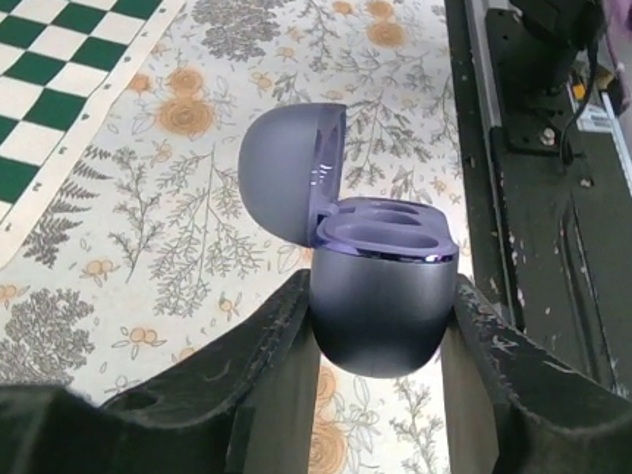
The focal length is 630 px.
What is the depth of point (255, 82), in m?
0.56
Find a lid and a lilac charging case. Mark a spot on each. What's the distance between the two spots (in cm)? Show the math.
Lid: at (296, 135), depth ~ 11.0 cm
Lilac charging case: at (383, 245), depth ~ 10.9 cm
Difference in the image plane ~ 2.4 cm
Depth difference = 11.0 - 10.9 = 0.1 cm
Distance = sqrt(difference in the image plane**2 + depth difference**2) = sqrt(2.4**2 + 0.1**2) = 2.4 cm
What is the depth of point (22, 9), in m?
0.56
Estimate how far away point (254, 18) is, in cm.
61.3
